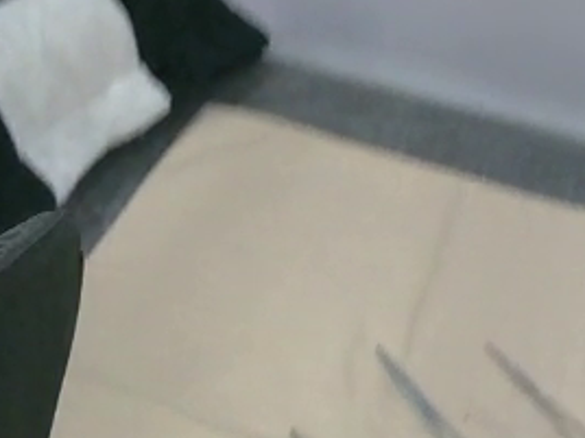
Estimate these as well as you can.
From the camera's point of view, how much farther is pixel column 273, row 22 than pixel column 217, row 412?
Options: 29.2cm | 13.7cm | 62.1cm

29.2cm

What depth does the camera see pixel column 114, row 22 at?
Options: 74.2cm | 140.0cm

74.2cm

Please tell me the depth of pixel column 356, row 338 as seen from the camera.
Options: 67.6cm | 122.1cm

67.6cm

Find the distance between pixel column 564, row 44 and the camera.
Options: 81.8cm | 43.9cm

81.8cm

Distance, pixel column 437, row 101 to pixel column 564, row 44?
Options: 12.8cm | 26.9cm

12.8cm

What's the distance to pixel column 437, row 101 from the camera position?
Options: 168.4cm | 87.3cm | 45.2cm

87.3cm

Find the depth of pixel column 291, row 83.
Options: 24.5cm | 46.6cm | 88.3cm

88.3cm

